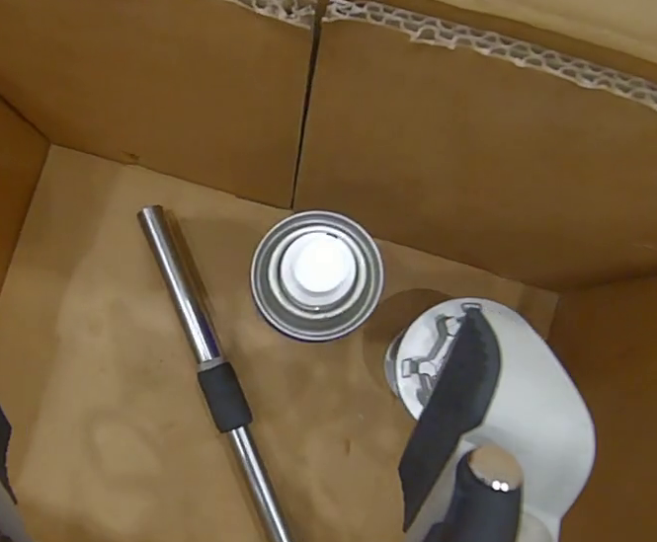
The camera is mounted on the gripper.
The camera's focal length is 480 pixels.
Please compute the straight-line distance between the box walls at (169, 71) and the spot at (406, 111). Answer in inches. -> 2.9 inches.
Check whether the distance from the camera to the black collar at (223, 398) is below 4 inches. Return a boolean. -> False
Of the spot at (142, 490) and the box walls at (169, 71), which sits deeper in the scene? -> The spot at (142, 490).
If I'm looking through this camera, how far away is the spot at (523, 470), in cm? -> 7.6 centimeters.
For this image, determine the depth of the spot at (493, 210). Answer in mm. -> 188 millimeters.
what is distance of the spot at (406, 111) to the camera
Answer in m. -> 0.138 meters.
